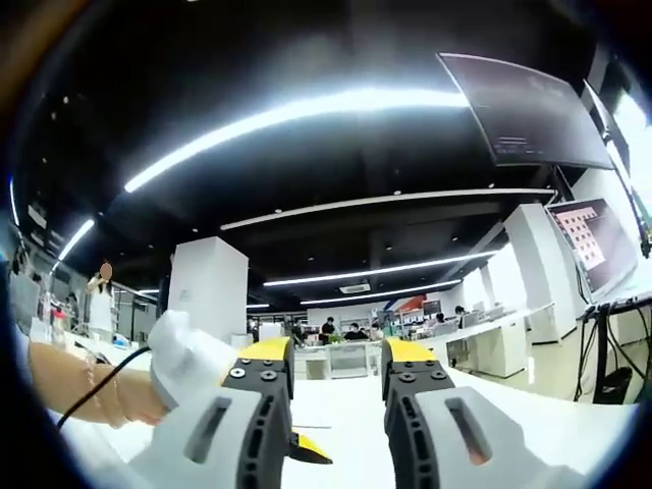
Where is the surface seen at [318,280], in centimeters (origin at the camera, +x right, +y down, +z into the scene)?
(-44.2, 75.7, 498.6)

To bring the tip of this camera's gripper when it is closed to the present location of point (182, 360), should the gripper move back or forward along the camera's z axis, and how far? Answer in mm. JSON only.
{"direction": "back", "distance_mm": 20}

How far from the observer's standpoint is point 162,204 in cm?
239.5

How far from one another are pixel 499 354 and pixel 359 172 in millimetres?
2881

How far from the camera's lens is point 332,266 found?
463.5 centimetres

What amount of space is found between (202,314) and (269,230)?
1709 mm

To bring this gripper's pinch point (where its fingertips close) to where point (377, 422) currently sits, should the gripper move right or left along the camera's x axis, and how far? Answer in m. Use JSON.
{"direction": "right", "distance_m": 0.082}

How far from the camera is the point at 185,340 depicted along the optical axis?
0.118 meters

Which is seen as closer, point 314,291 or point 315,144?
point 315,144

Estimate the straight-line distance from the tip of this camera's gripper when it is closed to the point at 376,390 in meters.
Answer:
0.728

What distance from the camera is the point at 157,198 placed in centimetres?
226.0

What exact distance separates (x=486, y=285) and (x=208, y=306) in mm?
6248

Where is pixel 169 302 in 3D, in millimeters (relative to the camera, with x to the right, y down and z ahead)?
(-2825, 907, 2734)

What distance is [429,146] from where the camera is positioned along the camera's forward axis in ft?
6.874

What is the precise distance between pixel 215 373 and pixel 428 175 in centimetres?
289.9

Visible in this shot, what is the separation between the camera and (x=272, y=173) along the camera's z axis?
7.698 ft

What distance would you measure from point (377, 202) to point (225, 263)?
2.597 metres

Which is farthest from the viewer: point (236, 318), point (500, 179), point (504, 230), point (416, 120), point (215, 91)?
point (504, 230)

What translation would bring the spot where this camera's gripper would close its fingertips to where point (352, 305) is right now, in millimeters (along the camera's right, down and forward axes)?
(358, 1289, 4842)

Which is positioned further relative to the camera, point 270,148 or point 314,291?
point 314,291

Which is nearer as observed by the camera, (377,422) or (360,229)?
(377,422)

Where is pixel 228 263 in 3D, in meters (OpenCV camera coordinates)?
(-1.842, 0.256, 3.326)

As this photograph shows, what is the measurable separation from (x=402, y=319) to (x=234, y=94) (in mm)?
5128

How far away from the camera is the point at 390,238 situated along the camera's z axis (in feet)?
12.634

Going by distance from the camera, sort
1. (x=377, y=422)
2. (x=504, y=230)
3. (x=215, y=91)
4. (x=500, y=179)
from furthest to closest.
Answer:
(x=504, y=230), (x=500, y=179), (x=215, y=91), (x=377, y=422)

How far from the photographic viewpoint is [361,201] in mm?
2828

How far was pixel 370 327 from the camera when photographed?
15.495ft
